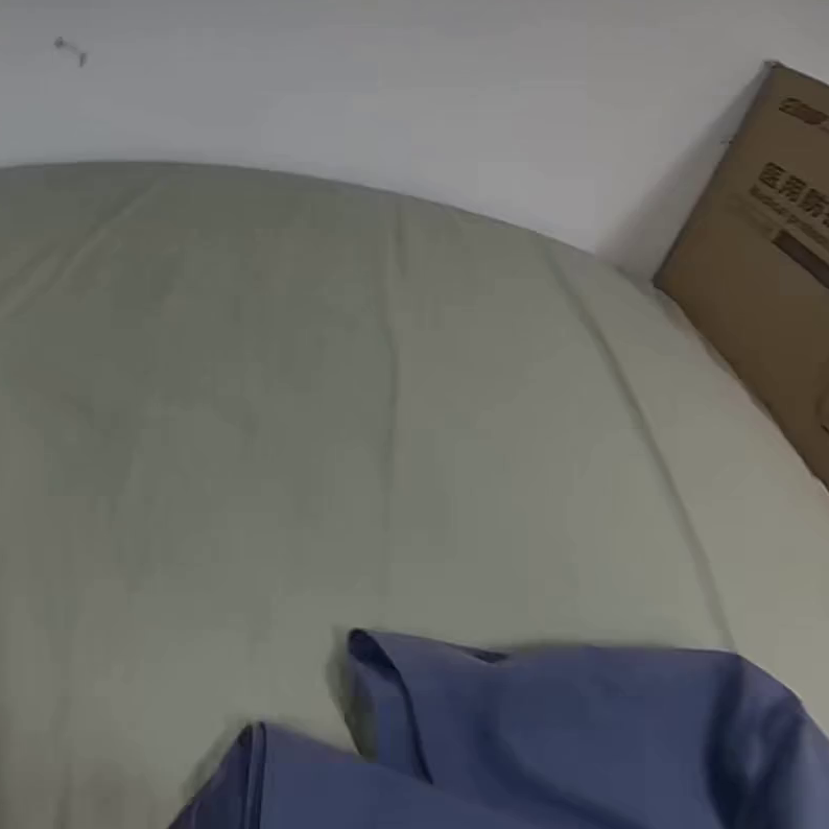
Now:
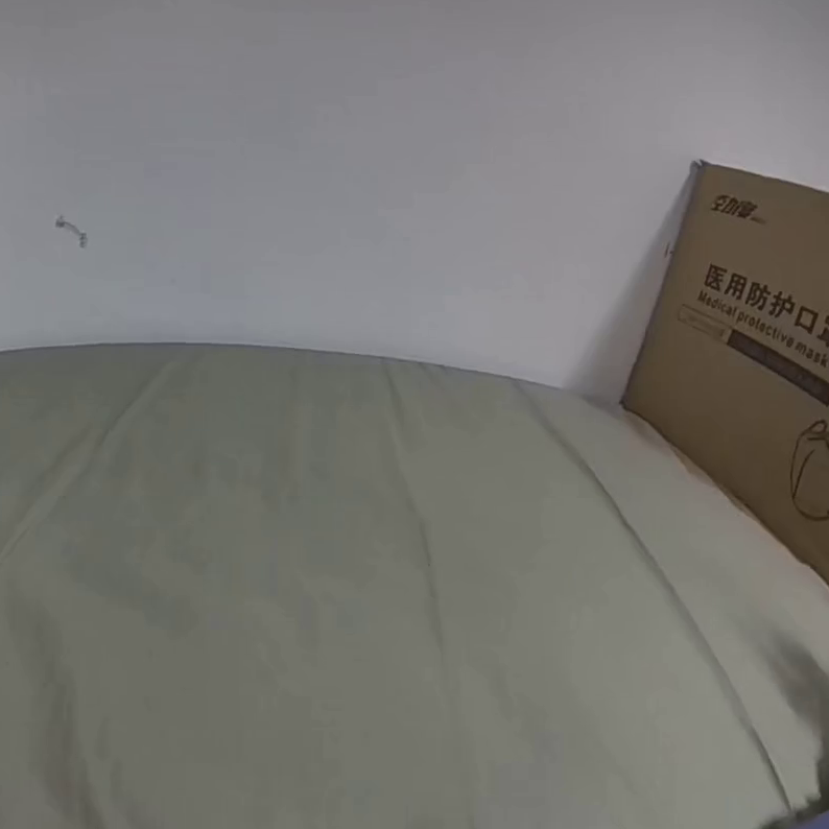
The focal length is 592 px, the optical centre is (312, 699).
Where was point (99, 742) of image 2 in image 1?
[3, 546]
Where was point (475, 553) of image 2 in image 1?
[449, 390]
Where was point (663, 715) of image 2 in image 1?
[624, 587]
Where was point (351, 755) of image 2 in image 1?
[261, 574]
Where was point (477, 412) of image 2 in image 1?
[489, 258]
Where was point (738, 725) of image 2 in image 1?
[708, 616]
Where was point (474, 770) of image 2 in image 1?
[395, 606]
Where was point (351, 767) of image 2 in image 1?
[258, 587]
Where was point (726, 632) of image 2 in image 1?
[715, 520]
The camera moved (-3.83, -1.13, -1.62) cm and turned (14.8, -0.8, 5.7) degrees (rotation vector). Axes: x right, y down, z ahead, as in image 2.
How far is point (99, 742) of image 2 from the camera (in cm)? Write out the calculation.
Same point in image 1: (3, 546)
Lens distortion: too large to triangulate
Depth ≈ 25.6 cm
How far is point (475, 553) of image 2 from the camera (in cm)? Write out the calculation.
Same point in image 1: (449, 390)
Lens distortion: too large to triangulate
Depth ≈ 41.0 cm
